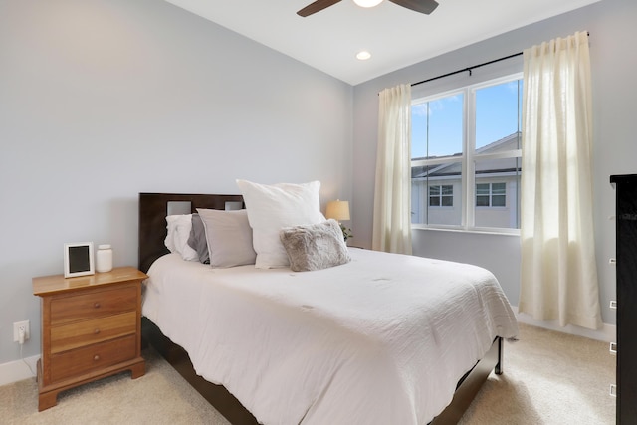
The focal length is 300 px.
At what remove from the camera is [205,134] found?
2.64m

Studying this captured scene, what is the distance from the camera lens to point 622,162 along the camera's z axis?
2.30m

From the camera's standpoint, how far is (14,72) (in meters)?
1.81

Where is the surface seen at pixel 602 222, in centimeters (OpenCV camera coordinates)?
(224, 8, 238)

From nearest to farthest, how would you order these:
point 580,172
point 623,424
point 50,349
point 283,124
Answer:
point 623,424
point 50,349
point 580,172
point 283,124

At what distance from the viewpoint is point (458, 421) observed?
148cm

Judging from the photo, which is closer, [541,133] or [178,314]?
[178,314]

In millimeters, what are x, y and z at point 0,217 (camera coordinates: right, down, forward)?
(-1864, 29, 1773)

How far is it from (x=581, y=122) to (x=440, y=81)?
139 cm

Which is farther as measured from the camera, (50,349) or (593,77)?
(593,77)

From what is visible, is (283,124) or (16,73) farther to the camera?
(283,124)

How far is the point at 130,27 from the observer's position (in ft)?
7.27

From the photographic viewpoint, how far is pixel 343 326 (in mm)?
1034

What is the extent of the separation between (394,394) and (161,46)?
9.10ft

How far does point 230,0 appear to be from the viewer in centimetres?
240

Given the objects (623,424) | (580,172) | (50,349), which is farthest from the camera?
(580,172)

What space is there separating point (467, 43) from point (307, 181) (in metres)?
2.18

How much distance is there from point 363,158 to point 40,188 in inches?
127

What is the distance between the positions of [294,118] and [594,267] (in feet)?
9.93

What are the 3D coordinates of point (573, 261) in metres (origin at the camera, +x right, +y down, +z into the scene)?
(2.09, 0.40, 2.47)

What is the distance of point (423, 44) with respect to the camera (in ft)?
10.1

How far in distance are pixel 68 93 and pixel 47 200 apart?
0.71 meters

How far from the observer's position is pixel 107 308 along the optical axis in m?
1.78
